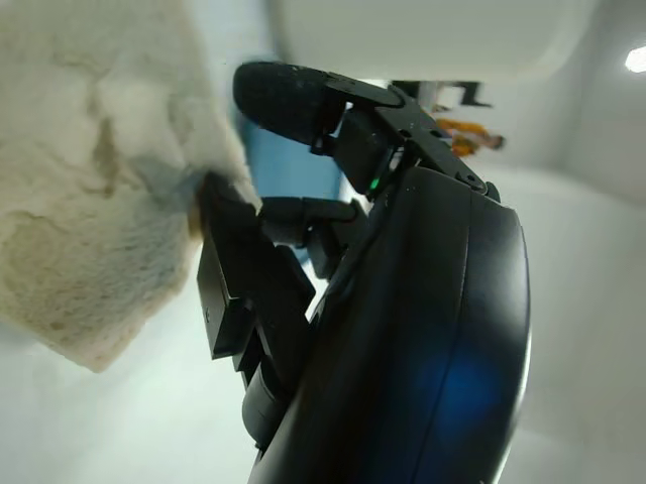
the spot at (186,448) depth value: 21.8 cm
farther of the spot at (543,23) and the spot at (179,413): the spot at (179,413)
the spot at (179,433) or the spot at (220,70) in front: the spot at (220,70)
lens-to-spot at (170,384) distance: 18.5 cm
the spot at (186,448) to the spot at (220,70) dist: 25.0 cm
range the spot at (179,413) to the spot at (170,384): 3.2 cm
